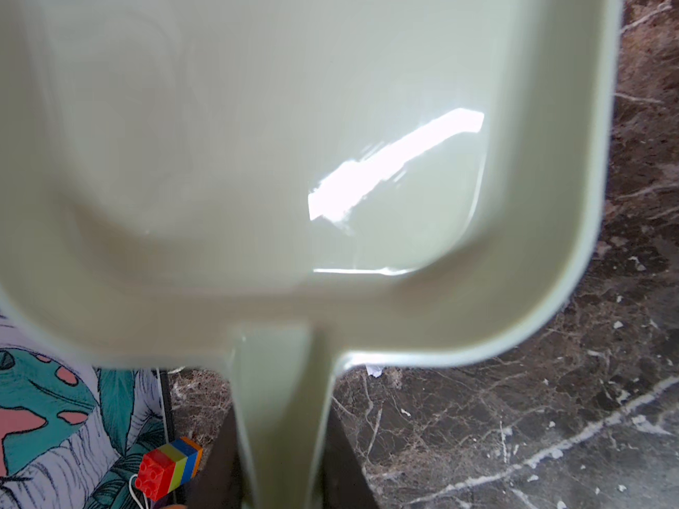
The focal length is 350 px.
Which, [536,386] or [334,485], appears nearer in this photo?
[334,485]

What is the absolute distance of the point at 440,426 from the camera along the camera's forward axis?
365 mm

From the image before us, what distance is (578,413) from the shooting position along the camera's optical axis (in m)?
0.34

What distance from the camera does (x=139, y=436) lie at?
45.5cm

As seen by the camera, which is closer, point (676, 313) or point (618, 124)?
point (676, 313)

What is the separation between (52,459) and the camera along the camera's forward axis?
344 mm

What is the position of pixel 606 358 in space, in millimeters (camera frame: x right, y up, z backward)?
(217, -78, -339)

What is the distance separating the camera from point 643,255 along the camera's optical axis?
1.119 ft

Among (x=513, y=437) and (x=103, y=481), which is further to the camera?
(x=103, y=481)

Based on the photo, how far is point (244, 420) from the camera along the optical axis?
0.07 metres

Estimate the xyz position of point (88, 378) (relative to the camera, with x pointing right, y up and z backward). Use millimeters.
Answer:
(-317, -147, -408)

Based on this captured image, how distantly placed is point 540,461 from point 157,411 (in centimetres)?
46.2

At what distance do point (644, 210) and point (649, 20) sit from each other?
6.70 inches

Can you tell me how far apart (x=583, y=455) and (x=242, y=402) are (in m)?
0.36

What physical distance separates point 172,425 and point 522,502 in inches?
15.52

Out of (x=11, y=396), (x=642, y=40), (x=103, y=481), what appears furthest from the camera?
(x=103, y=481)

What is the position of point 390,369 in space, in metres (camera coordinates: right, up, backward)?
(0.049, -0.109, -0.384)

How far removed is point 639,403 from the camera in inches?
13.02

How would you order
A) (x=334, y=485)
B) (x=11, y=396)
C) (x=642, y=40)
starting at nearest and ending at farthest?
(x=334, y=485) < (x=11, y=396) < (x=642, y=40)

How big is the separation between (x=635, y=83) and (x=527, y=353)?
251 millimetres

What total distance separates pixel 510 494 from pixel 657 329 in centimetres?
17.4

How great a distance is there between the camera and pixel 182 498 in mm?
427

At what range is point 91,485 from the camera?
37.8 centimetres
